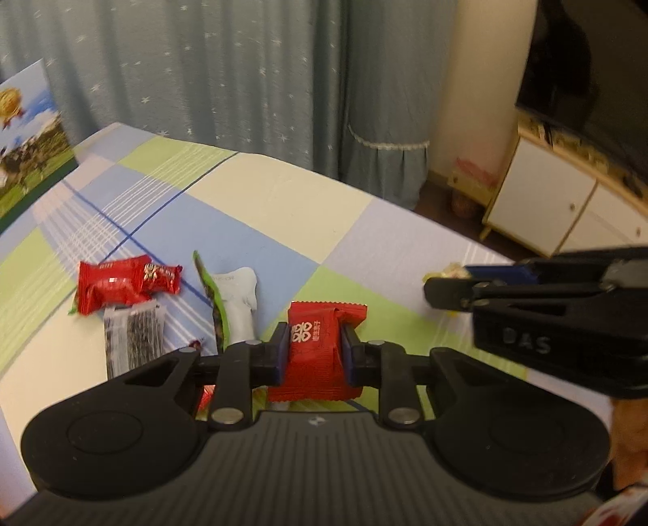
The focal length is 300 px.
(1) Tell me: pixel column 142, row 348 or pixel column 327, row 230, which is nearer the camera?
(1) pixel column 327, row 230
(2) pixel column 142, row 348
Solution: (2) pixel column 142, row 348
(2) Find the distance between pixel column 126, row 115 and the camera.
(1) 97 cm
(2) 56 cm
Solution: (2) 56 cm
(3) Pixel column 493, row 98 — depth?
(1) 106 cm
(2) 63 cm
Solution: (1) 106 cm
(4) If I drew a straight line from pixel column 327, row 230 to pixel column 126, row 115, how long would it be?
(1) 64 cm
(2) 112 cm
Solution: (1) 64 cm
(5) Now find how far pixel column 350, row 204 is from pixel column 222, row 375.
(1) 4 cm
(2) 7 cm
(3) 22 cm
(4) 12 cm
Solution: (3) 22 cm
